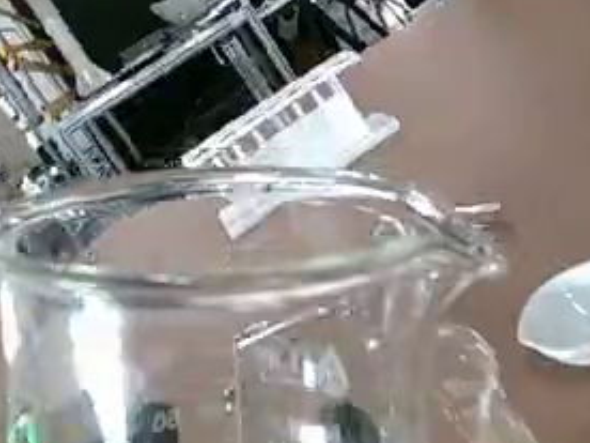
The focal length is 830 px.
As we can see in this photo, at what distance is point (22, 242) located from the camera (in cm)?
13.9

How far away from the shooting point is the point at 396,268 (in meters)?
0.121

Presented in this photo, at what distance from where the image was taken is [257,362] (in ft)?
0.389

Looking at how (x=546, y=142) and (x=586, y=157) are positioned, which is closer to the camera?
(x=586, y=157)

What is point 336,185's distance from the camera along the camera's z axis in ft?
0.581

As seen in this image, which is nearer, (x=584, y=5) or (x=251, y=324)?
(x=251, y=324)

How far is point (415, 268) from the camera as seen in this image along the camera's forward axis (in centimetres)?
12.3

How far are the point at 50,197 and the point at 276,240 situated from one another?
4.7 centimetres

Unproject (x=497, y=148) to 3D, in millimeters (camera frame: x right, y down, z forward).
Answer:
(171, -62, 699)

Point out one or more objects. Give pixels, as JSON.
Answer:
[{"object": "empty glass beaker", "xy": [240, 311]}]

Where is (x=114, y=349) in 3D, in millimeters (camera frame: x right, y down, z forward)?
(-25, 17, 118)

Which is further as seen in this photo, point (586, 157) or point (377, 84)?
point (377, 84)

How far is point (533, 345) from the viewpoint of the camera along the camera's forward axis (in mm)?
396

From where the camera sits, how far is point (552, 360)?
0.421m

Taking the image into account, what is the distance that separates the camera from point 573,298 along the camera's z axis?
41.2 centimetres

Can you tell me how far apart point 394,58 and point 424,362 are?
1.128 meters

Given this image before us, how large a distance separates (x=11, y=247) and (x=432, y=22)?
1.236 metres
